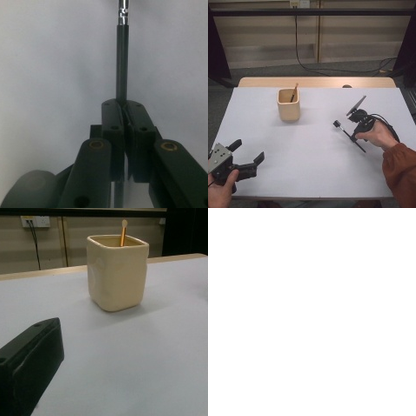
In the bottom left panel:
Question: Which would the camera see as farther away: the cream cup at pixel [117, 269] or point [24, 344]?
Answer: The cream cup at pixel [117, 269].

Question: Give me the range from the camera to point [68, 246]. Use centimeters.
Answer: 152.0 centimeters.

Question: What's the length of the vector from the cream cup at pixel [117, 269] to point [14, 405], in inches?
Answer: 9.3 inches.

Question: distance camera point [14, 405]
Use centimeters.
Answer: 6.2 centimeters.

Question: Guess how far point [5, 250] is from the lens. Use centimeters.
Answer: 134.9 centimeters.

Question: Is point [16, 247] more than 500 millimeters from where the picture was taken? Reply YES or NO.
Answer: YES.

